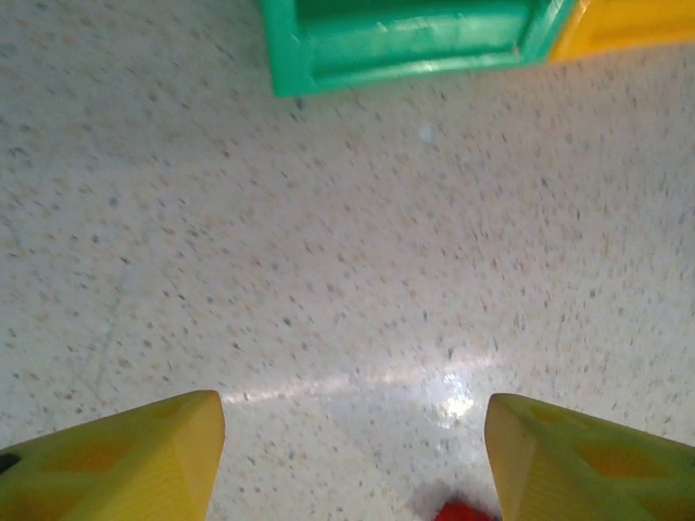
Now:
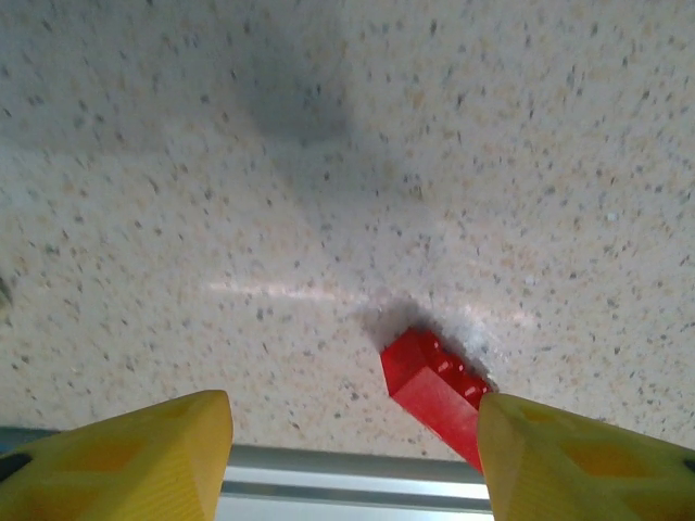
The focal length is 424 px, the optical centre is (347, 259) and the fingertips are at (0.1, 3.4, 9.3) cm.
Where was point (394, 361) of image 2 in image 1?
out of view
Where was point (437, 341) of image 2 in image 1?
[466, 507]
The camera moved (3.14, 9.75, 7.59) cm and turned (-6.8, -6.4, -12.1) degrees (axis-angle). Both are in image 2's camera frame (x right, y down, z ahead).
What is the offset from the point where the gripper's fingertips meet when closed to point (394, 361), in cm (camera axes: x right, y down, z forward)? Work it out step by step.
Same point in image 1: out of view, so can't triangulate
Depth by eye ≈ 17.5 cm
Right of the camera = (x - centre x) * depth / focal length = (394 - 347) * 17.5 / 424 = 1.9 cm
Down from the camera = (y - centre y) * depth / focal length = (361 - 259) * 17.5 / 424 = 4.2 cm
Offset = (right, down, depth) - fingertips = (1.9, 4.2, 17.5) - (0.1, 3.4, 9.3) = (1.8, 0.8, 8.2) cm
If I closed now, would that point be between the fingertips? no
